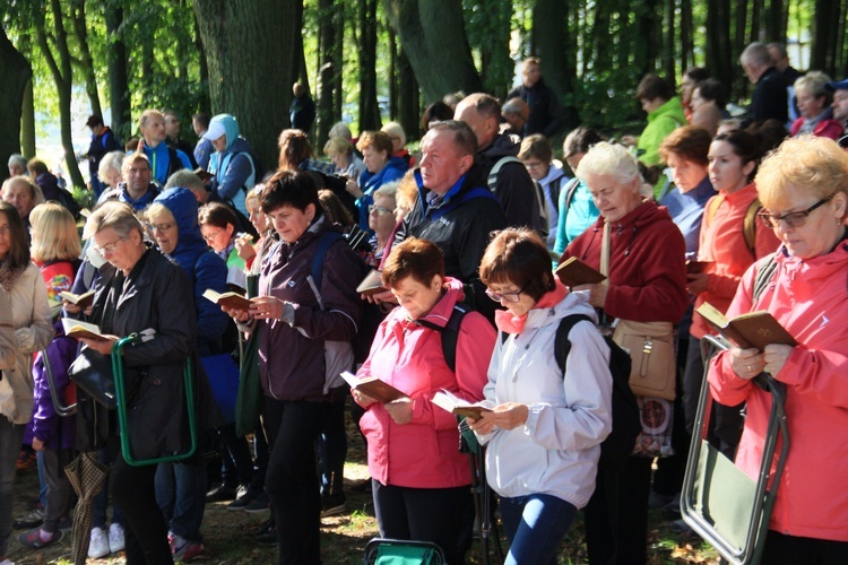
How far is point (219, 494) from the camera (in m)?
7.133
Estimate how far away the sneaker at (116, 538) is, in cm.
639.5
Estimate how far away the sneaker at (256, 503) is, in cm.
675.8
